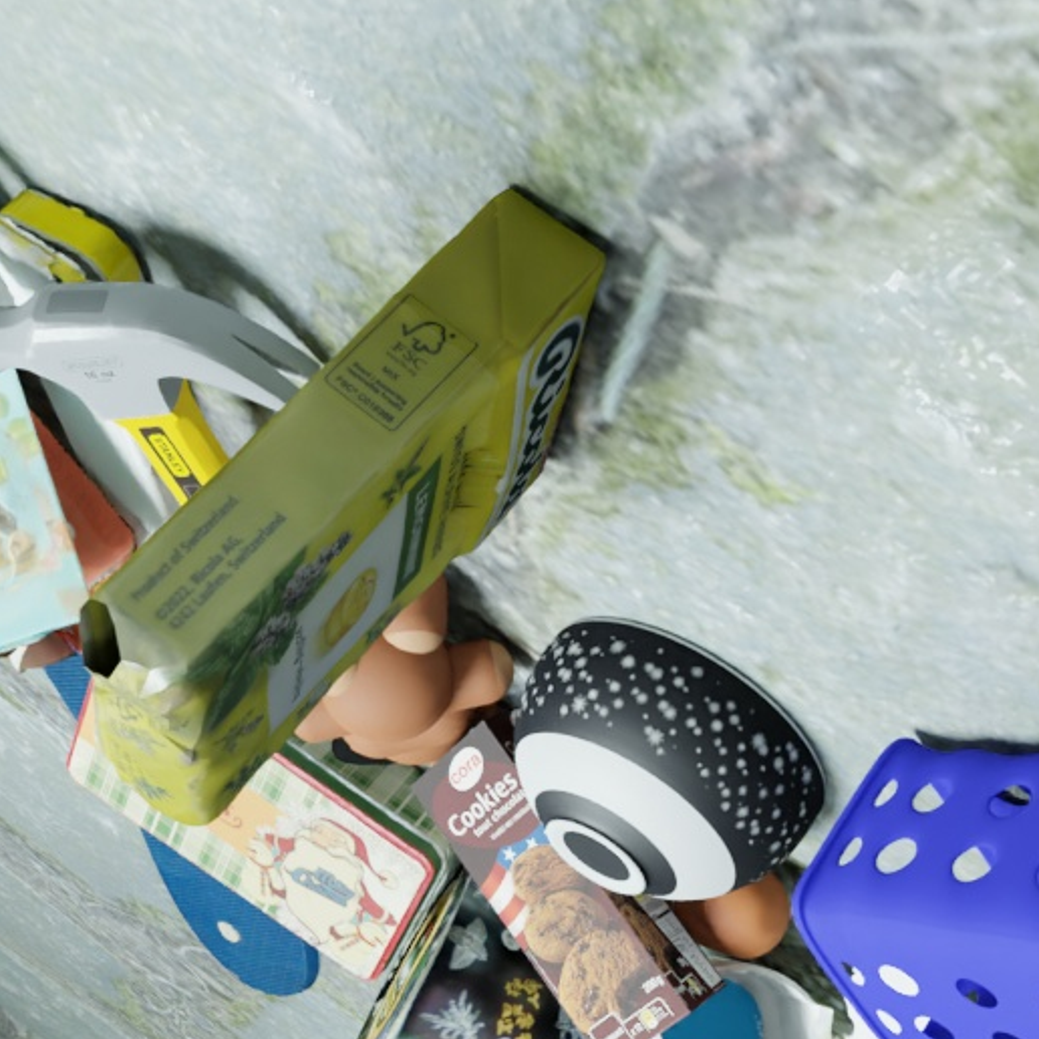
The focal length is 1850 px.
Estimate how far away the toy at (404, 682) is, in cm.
76.4
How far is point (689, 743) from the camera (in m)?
0.659
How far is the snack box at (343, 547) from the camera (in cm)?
53.2
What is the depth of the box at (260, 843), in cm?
94.0
